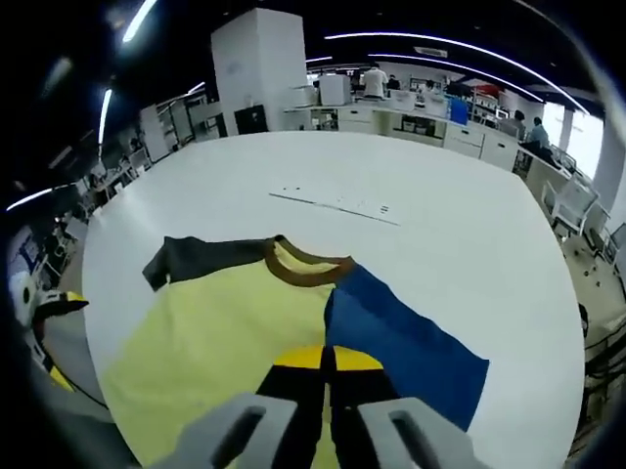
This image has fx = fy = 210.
For this photo, is pixel column 406, row 119 or pixel column 368, row 218 closer to the camera?
Answer:
pixel column 368, row 218
For this photo, is pixel column 243, row 245 or pixel column 287, row 110 closer to the camera?
Answer:
pixel column 243, row 245
For this photo, is pixel column 298, row 253 or pixel column 447, row 188 closer to the camera?
Answer:
pixel column 298, row 253
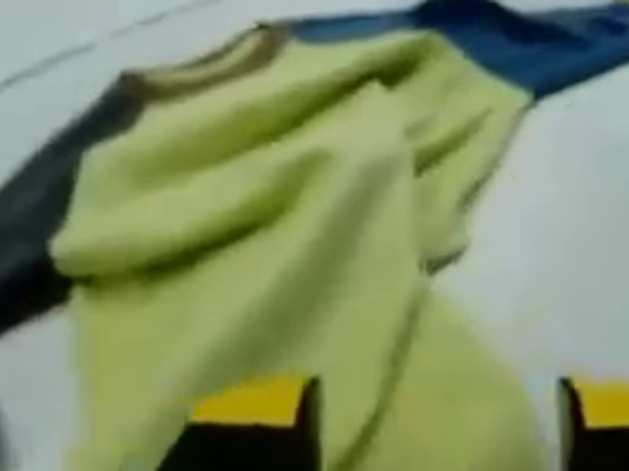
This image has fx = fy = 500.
For this photo, is pixel column 100, row 233 or pixel column 124, row 360 closer to the camera?
Answer:
pixel column 124, row 360
For this photo, is pixel column 426, row 81 or pixel column 235, row 53 closer to the camera?
Answer:
pixel column 426, row 81
For this photo, is pixel column 232, row 10 or pixel column 308, row 353 closer to the camera?
Answer:
pixel column 308, row 353
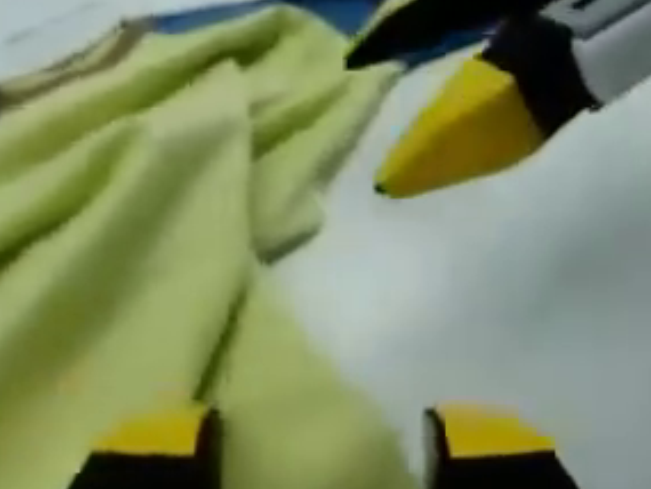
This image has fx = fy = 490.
For this photo, is pixel column 350, row 145 or pixel column 405, row 83 closer to the camera?
Answer:
pixel column 350, row 145
For this photo, is pixel column 496, row 309 or pixel column 471, row 145 closer to the camera?
Answer:
pixel column 471, row 145
For this photo, is pixel column 30, row 209 or pixel column 293, row 140 closer to the camera?
Answer:
pixel column 30, row 209
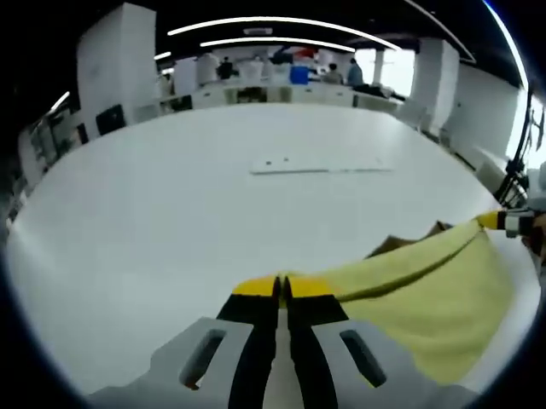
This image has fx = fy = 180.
For this photo, is pixel column 241, row 274 or pixel column 237, row 118 closer to the camera?
Answer:
pixel column 241, row 274
For this photo, is pixel column 327, row 108 or pixel column 272, row 201 closer to the camera?
Answer:
pixel column 272, row 201
For this photo, is pixel column 267, row 300 or pixel column 154, row 81 closer to the camera?
Answer:
pixel column 267, row 300
